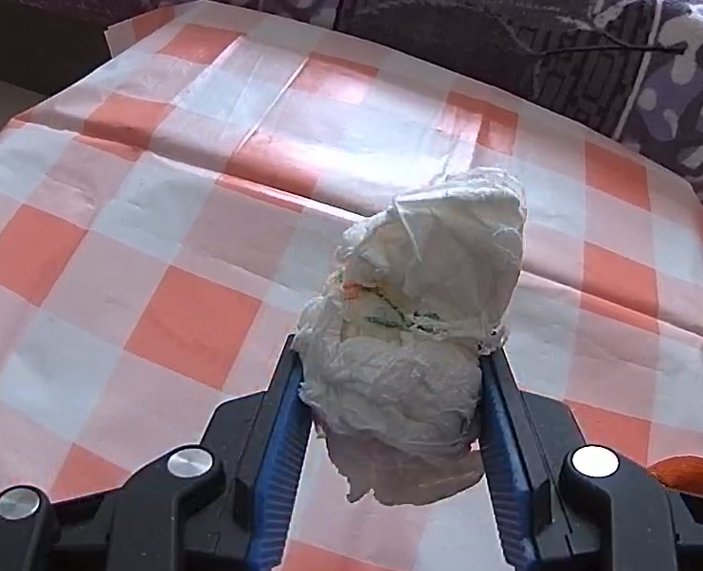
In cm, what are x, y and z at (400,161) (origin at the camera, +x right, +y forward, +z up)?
(3.1, 36.5, 7.9)

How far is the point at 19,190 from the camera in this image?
1.066 feet

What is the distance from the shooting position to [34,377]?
0.267 meters

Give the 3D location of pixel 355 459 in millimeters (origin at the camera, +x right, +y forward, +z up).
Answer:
(0, 112, -35)

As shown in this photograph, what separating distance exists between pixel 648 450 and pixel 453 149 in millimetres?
229

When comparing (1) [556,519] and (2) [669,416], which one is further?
(2) [669,416]

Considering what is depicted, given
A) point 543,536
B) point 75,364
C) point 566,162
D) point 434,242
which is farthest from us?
point 566,162

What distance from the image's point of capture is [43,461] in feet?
0.805

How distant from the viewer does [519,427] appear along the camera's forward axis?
0.088 metres

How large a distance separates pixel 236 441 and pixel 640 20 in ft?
1.535

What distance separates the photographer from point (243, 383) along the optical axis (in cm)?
28.3

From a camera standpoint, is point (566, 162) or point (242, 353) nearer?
point (242, 353)

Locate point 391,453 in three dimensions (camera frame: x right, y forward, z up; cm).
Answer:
(0.7, 10.8, -3.2)

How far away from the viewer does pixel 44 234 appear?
310 millimetres

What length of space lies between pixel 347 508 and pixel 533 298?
0.515 feet

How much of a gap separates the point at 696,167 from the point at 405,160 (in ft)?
0.894

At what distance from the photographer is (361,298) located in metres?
0.106

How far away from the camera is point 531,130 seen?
1.347ft

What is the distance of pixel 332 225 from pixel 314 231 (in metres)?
0.011

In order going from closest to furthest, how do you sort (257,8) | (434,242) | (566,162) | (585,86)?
(434,242)
(566,162)
(585,86)
(257,8)

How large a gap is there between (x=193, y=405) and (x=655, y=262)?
0.980 feet

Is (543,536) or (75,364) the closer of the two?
(543,536)

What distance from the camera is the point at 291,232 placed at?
32.7cm
